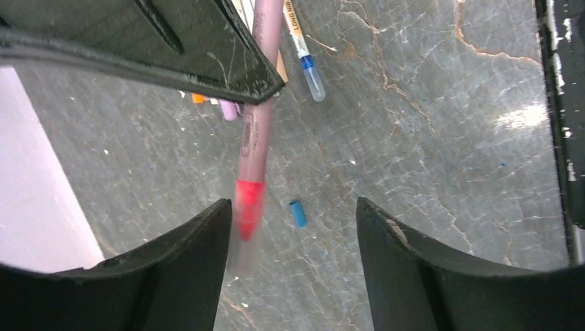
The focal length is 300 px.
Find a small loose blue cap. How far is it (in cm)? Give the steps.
Position in the image: (297, 213)
Edges: (293, 199), (302, 227)
Apparent span = √((302 - 293)² + (227 - 199)²) = 29 px
Physical span ≈ 3.4 cm
Distance from the camera = focal length · physical span / apparent span = 300 · 3.4 / 29 = 35.2 cm
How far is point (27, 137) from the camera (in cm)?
53.0
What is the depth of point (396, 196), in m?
0.296
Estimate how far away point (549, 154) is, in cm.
23.3
